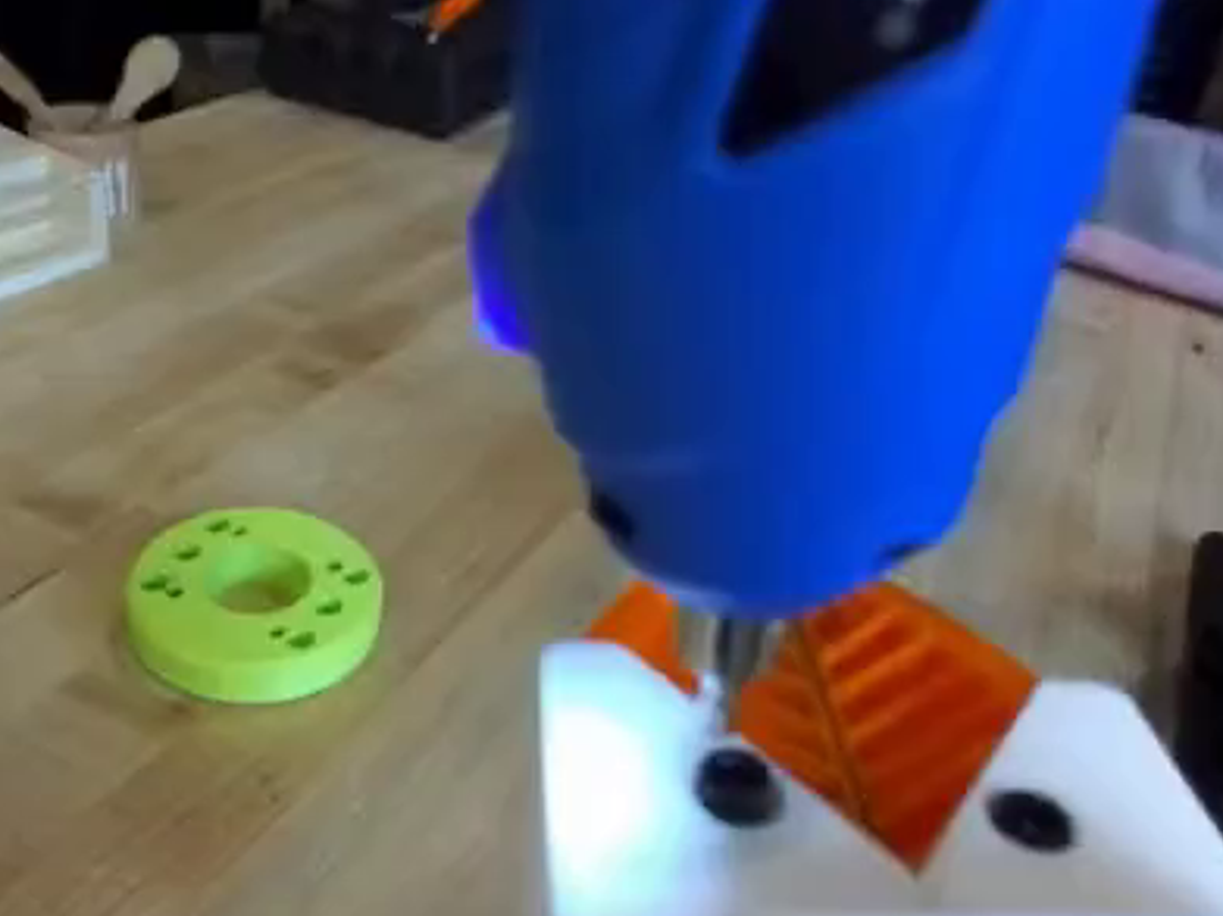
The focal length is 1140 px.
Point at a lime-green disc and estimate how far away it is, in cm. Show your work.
Position in the image: (251, 595)
Endpoints: (126, 606), (380, 606)
Size in pixels = 380 - 126 = 254 px
True size ~ 8.7 cm
Distance = focal length * true size / size in pixels = 1140 * 8.7 / 254 = 39.0 cm
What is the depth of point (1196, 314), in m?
0.776
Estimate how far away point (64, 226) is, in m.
0.628
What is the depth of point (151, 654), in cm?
38.6
